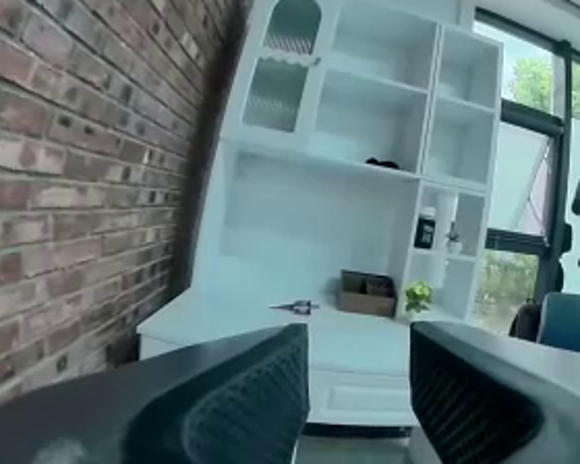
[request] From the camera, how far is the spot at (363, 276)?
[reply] About 45.3 inches.
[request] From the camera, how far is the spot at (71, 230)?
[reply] About 23.1 inches.
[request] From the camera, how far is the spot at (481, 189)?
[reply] About 38.2 inches.
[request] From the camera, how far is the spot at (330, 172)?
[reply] About 51.5 inches.
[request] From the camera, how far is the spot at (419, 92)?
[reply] About 37.7 inches.
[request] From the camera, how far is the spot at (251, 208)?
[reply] About 52.7 inches.
